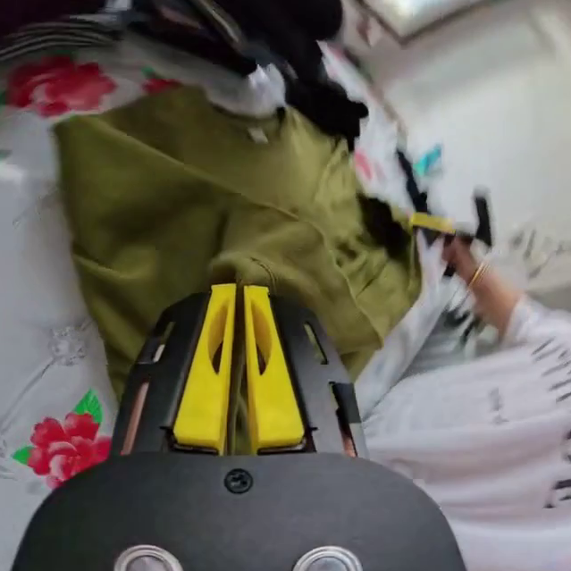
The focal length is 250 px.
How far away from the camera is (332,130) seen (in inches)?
20.66

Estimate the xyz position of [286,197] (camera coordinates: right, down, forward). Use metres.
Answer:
(0.004, -0.123, 0.344)

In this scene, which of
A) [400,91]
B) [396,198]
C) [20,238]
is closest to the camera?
[20,238]

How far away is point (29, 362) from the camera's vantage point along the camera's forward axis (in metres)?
0.114

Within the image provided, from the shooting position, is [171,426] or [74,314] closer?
[171,426]

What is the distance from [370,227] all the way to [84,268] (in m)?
0.494

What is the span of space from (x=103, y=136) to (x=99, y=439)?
23.4 centimetres

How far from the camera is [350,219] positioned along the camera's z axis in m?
0.467

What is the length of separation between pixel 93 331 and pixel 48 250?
77 mm

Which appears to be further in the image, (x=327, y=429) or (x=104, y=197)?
(x=104, y=197)

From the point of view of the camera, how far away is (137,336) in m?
0.154

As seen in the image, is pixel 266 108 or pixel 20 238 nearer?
pixel 20 238

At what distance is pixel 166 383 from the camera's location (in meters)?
0.068

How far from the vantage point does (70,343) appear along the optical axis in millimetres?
142

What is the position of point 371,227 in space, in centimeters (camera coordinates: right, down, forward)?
(18.0, -11.8, 50.3)

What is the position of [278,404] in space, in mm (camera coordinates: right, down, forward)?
(-1, 35, 69)

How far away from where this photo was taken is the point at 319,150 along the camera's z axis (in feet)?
1.521

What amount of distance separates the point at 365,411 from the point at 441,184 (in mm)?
1693

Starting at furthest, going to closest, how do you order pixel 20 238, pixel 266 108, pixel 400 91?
pixel 400 91 > pixel 266 108 > pixel 20 238

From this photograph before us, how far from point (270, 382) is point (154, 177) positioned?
0.178m

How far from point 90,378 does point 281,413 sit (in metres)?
0.172

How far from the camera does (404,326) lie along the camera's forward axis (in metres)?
0.608

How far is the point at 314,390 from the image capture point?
0.075 meters
